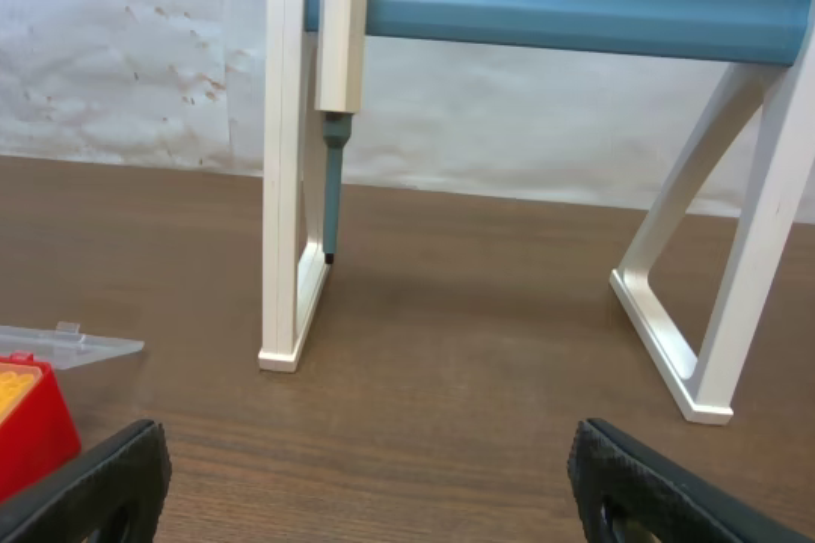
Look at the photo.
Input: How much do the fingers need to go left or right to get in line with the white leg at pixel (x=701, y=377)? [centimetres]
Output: Looks like 20.3 centimetres right.
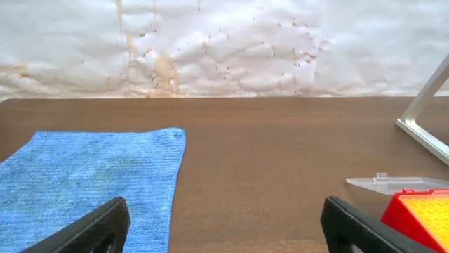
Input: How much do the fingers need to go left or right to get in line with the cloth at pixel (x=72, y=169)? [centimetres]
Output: Looks like 24.4 centimetres left.
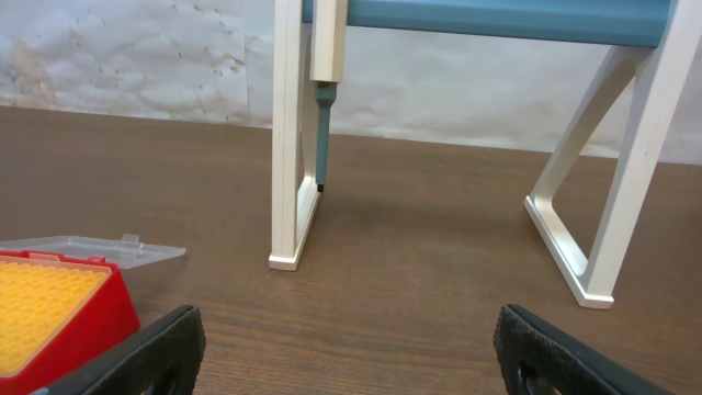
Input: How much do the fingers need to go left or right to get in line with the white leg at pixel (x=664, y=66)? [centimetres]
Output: Looks like 21.1 centimetres right.
